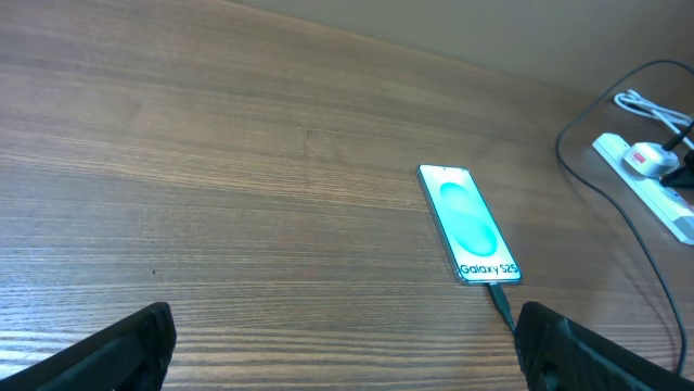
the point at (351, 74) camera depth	49.9 centimetres
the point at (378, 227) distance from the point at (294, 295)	10.7 centimetres
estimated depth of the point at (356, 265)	29.3 centimetres
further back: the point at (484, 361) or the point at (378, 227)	The point at (378, 227)
